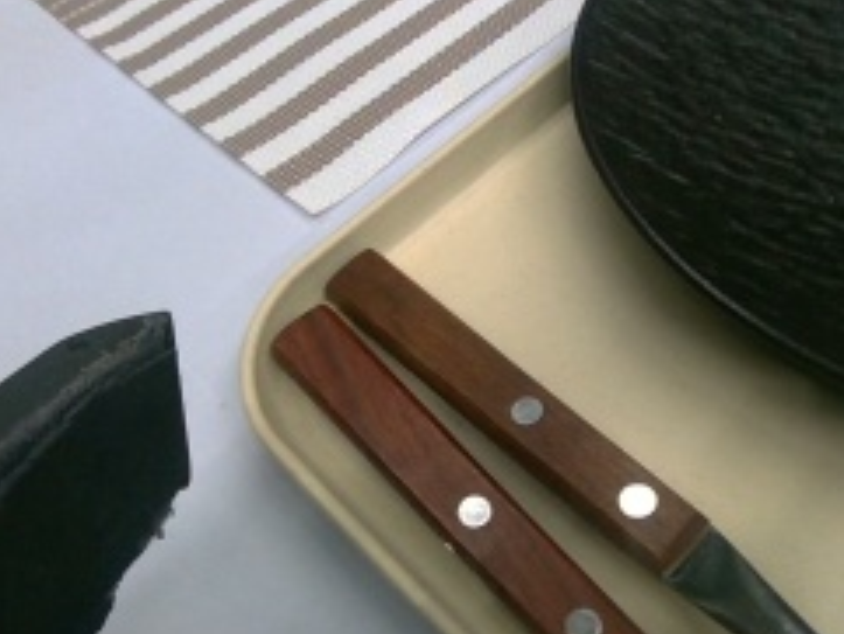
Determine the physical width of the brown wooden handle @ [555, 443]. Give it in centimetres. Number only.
1.3
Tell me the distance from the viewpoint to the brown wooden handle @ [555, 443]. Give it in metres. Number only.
0.140
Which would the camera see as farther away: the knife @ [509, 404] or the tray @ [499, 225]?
tray
